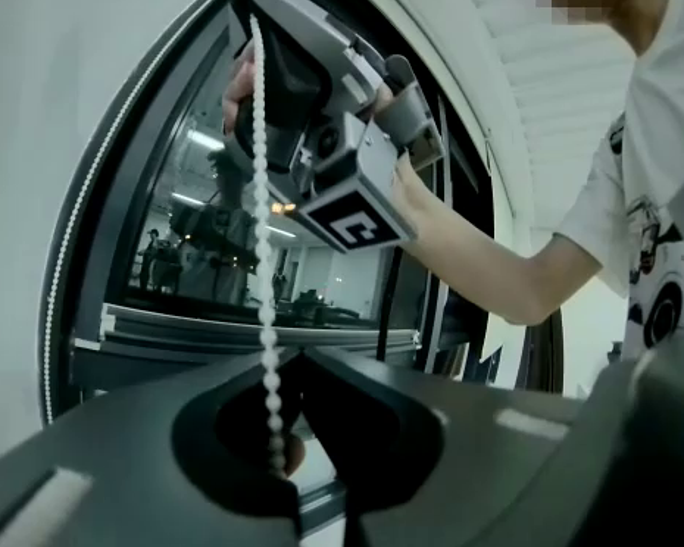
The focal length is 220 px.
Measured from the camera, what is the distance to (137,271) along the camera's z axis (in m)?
0.207

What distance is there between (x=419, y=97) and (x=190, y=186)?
29.2 centimetres

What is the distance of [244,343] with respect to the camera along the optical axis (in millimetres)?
306

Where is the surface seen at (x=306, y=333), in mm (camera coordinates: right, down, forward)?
(-61, 108, 392)

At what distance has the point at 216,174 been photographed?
10.62 inches

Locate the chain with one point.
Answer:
(262, 193)

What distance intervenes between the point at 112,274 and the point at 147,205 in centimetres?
9.8

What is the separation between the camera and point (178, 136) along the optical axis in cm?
21.9

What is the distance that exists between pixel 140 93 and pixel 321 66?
0.852 ft

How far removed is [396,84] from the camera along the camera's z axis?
0.427 ft

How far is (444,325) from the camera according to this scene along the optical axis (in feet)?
4.528

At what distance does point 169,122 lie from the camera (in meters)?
0.198

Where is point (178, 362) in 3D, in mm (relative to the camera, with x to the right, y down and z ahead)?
(-209, 126, 240)

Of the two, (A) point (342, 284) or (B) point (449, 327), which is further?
(B) point (449, 327)

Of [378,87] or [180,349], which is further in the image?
[180,349]

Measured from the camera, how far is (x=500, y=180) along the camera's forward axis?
171.2cm

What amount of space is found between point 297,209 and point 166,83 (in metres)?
0.303

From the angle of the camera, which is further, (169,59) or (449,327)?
(449,327)
